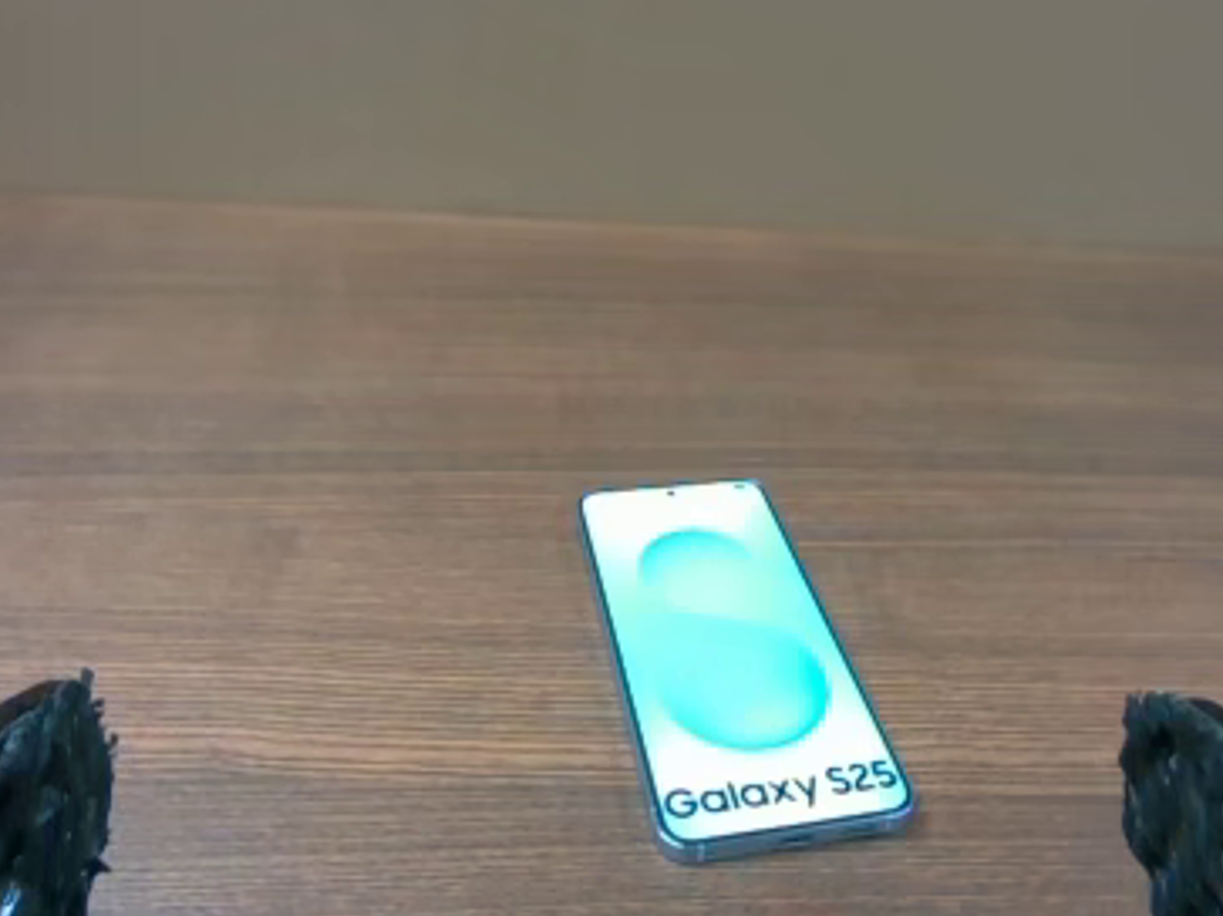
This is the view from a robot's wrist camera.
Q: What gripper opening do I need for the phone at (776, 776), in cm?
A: I'd say 6.9cm.
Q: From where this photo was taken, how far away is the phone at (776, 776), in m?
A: Roughly 0.288m from the viewpoint.
